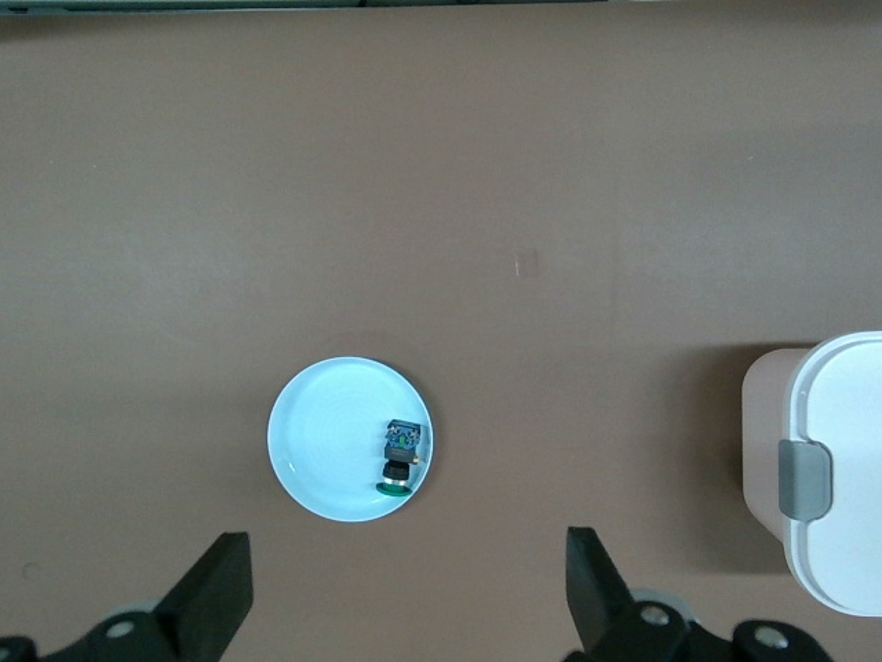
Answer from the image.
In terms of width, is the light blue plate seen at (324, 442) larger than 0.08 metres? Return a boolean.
true
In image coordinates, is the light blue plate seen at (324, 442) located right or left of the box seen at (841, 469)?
left
